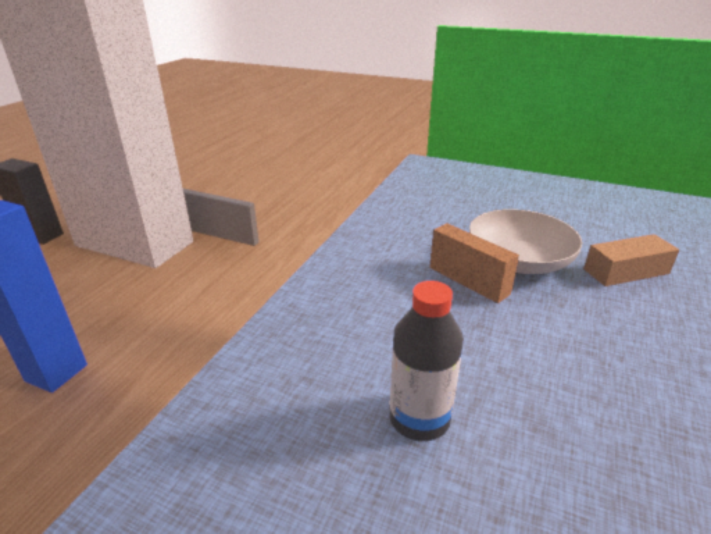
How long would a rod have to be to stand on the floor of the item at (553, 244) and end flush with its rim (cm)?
3.5 centimeters.

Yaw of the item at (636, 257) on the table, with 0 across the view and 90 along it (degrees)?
16 degrees.

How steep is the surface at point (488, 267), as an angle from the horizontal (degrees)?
90 degrees.

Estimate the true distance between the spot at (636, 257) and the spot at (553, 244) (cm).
10.9 centimeters.

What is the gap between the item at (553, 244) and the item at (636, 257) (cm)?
1.1 centimeters.

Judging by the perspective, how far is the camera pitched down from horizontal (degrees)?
33 degrees.

